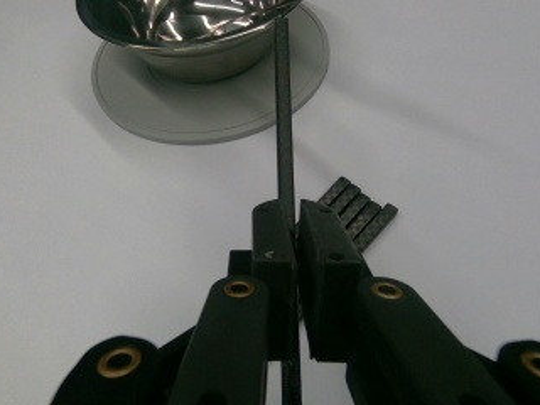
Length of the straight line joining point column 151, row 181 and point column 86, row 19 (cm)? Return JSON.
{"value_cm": 9.2}

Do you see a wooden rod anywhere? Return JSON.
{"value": false}

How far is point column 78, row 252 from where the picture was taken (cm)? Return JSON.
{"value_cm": 17.6}

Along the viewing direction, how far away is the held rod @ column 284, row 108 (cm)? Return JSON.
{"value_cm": 12.9}

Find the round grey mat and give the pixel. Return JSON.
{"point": [176, 115]}

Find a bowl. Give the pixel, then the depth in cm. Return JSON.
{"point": [184, 26], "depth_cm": 24.8}

